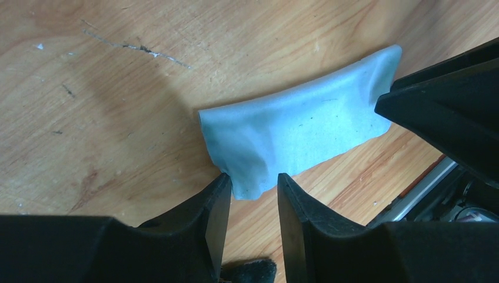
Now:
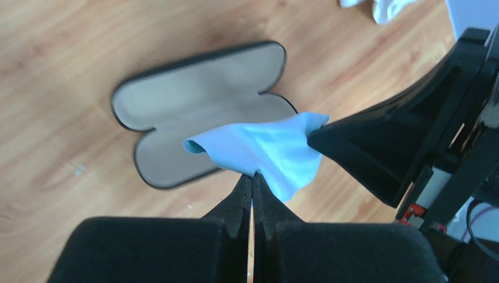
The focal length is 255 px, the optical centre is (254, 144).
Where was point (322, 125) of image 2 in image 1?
moved
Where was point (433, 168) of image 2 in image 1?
moved
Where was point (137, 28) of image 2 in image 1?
out of view
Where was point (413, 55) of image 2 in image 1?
out of view
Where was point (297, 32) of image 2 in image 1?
out of view
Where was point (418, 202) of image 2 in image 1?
moved
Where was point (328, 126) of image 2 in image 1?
moved
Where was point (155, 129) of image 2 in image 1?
out of view
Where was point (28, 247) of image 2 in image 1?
out of view
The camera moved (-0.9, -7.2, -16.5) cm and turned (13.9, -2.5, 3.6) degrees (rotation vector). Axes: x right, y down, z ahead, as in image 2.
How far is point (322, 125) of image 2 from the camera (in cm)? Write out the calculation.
Same point in image 1: it moved, so can't triangulate
Depth by eye ≈ 20.7 cm
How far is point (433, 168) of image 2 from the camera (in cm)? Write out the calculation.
Same point in image 1: it moved, so can't triangulate
Depth by eye ≈ 12.6 cm
